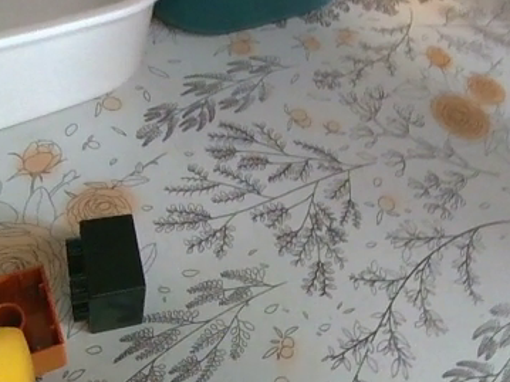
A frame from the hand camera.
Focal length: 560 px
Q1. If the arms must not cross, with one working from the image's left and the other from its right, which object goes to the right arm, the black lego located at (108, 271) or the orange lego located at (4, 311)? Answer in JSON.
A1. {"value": "the black lego"}

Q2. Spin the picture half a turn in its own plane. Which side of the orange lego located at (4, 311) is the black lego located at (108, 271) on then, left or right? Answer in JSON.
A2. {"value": "left"}

